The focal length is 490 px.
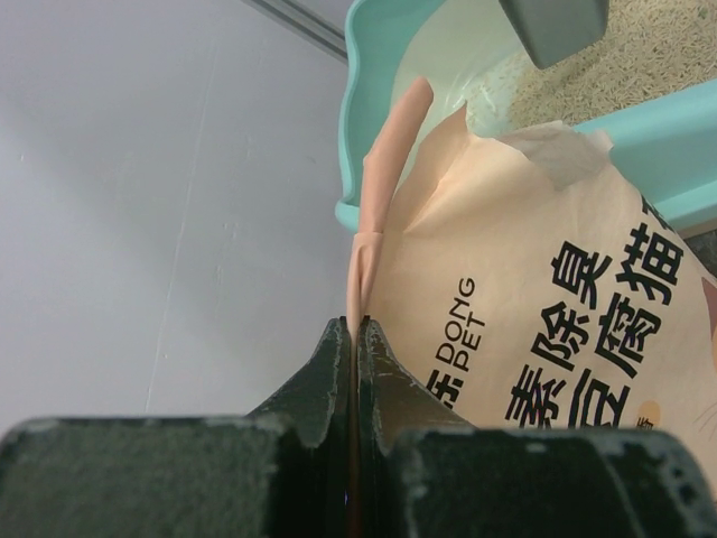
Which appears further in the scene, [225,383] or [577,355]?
[225,383]

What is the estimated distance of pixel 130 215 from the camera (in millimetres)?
511

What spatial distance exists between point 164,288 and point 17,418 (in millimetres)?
171

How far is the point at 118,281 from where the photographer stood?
0.487m

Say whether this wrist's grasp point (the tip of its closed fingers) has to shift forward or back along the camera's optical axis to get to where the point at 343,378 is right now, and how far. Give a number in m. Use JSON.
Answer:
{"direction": "back", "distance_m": 0.050}

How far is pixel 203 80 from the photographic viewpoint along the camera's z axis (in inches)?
23.91

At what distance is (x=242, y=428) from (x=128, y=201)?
54.1 centimetres

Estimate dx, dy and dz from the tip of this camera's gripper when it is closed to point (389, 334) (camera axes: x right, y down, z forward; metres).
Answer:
(0.010, 0.002, 0.003)

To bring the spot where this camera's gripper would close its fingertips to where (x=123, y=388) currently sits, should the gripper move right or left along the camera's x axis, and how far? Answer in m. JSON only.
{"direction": "left", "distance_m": 0.224}

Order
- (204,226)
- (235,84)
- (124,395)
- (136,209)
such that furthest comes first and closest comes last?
(235,84), (204,226), (136,209), (124,395)

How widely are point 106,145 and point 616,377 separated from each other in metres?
0.526

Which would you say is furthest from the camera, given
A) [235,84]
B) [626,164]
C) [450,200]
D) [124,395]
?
[235,84]

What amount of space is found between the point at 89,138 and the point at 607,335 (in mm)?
525

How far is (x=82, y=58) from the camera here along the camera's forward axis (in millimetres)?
521

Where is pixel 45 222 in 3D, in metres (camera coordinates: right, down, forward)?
(-0.299, -0.044, 0.461)

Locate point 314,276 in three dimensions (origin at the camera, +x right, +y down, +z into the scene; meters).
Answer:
(-0.058, 0.009, 0.635)

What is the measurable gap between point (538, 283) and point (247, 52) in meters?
0.620

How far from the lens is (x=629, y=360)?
175 mm

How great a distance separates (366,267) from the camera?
14.3 centimetres

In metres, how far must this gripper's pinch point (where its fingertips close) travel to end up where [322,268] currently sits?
0.498

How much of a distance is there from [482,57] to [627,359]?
1.486 ft

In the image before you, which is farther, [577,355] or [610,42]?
[610,42]

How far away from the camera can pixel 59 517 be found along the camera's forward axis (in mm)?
30

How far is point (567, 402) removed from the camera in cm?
16.7

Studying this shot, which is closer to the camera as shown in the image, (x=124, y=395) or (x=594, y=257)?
(x=594, y=257)

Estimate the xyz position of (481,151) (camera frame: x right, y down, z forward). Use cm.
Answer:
(4.2, -4.0, 16.7)

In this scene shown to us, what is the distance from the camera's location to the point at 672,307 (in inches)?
7.16
